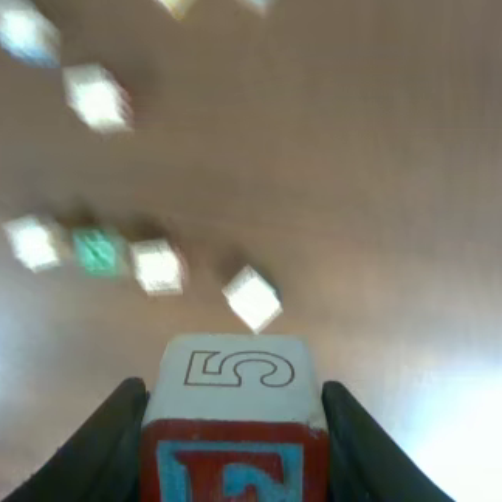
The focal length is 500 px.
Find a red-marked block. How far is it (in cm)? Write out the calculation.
Location: (236, 423)
Edge pixels: (144, 418), (324, 418)
Size in pixels = 324 - 144 = 180 px
True size ≈ 2.7 cm
Depth = focal length * true size / size in pixels = 500 * 2.7 / 180 = 7.5 cm
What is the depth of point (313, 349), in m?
0.412
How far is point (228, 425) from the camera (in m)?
0.074
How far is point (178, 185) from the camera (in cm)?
42.0
